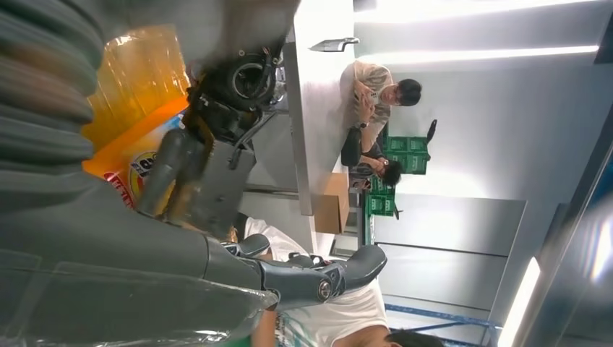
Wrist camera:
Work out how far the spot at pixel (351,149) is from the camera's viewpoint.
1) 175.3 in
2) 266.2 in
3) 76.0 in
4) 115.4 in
3)

